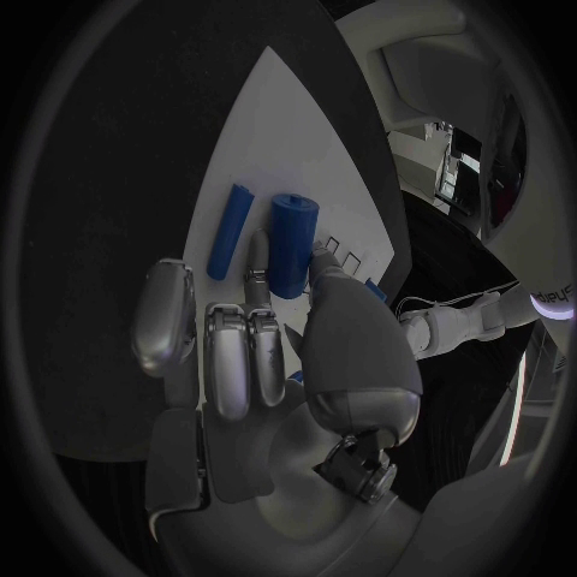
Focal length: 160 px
How far back from the lens is point (203, 285)? Use inches.
=> Depth: 4.6 inches.
Work out which of point (392, 203) and point (180, 150) is closer to the camera.
=> The nearer one is point (180, 150).
I'd like to know which is nearer the camera: point (213, 172) or point (317, 227).
=> Point (213, 172) is nearer.
